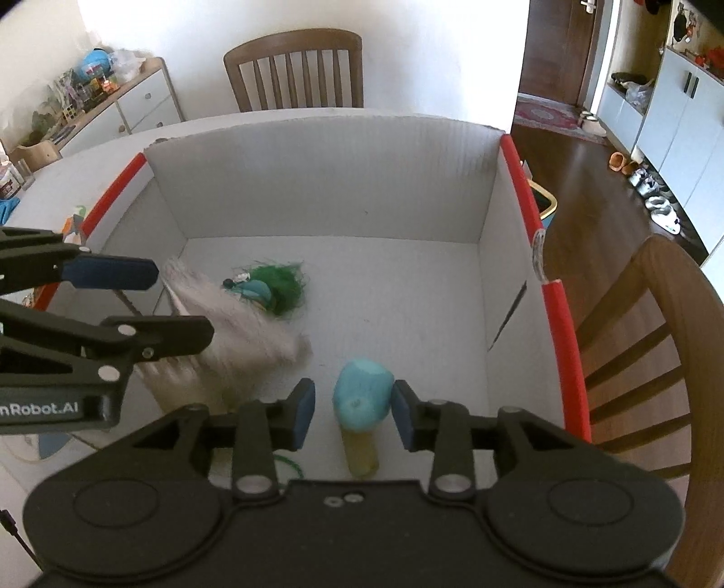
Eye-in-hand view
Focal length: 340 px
Operator: What's the camera depth reading for the teal egg-shaped toy at 362,400 in cm? Round it.
Robot: It's about 14 centimetres away.
Operator: Let me know the depth of the green pouch at 272,287. Use cm. Round it.
Robot: About 23 centimetres.
Operator: Work out how far the bag at 235,337 is from the camera's viewpoint. Use cm. Round it.
Robot: 16 centimetres, roughly.
Operator: How far is the red box at 559,317 from the green pouch at 272,287 in cm? Round it.
Robot: That's roughly 18 centimetres.
Operator: What's the 3D distance the teal egg-shaped toy at 362,400 to the yellow cylinder at 360,452 in cm? Round it.
Robot: 5 centimetres or so.
Operator: How far into the scene is the red box at 559,317, counting from the camera in cm? Round it.
Robot: The depth is 11 centimetres.
Operator: distance camera the yellow cylinder at 360,452
Use cm. Round it.
Robot: Depth: 17 centimetres.
